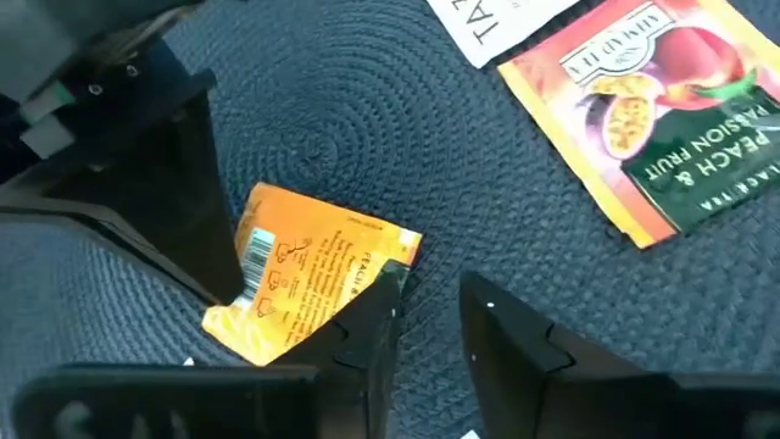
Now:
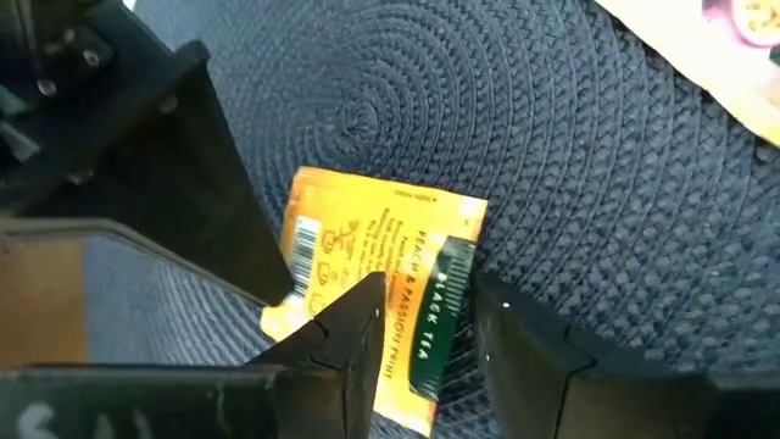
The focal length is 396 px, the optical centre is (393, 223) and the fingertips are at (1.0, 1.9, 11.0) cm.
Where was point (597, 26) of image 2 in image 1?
[519, 117]
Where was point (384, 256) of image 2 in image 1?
[333, 270]
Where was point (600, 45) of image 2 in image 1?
[518, 131]
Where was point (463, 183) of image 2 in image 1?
[406, 221]
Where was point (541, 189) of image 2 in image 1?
[465, 234]
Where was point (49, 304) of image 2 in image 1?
out of view
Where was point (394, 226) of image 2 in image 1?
[344, 246]
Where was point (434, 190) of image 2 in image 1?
[381, 221]
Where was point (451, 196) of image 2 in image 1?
[394, 227]
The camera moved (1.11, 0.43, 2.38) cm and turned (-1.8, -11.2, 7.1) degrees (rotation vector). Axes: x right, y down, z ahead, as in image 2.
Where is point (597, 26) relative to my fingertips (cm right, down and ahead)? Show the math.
In image 1: (519, 117)
Lens distortion: small
With the camera's turn undone = (519, 117) rotated by (1.8, 11.2, -7.1) degrees = (596, 73)
Shift in y = 73 - 26 = 47 px
Pixels from centre = 73 - 223 = -150 px
Depth = (focal length * move down - pixels from centre * move ahead) / shift = (396 * 0.43 - (-150) * 2.38) / 47 = (170.28 - (-357)) / 47 = 527.28 / 47 = 11.2 cm
Right of the camera ≈ 5.9 cm
Down from the camera ≈ -5.7 cm
Offset = (right, down, depth) - fingertips = (5.9, -5.7, 11.2) - (1.0, 1.9, 11.0) = (4.9, -7.6, 0.2) cm
Between the fingers? no
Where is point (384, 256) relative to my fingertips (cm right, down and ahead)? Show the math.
In image 1: (333, 270)
Lens distortion: small
With the camera's turn undone = (333, 270) rotated by (1.8, 11.2, -7.1) degrees = (416, 259)
Shift in x = 416 - 384 = 32 px
Pixels from centre = 416 - 393 = 23 px
Depth = (focal length * move right - pixels from centre * move ahead) / shift = (396 * 1.11 - 23 * 2.38) / 32 = (439.56 - 54.74) / 32 = 384.82 / 32 = 12.0 cm
Right of the camera = (x - centre x) * depth / focal length = (384 - 393) * 12.0 / 396 = -0.3 cm
Down from the camera = (y - centre y) * depth / focal length = (256 - 223) * 12.0 / 396 = 1.0 cm
Offset = (right, down, depth) - fingertips = (-0.3, 1.0, 12.0) - (1.0, 1.9, 11.0) = (-1.3, -0.9, 1.0) cm
Between the fingers? maybe
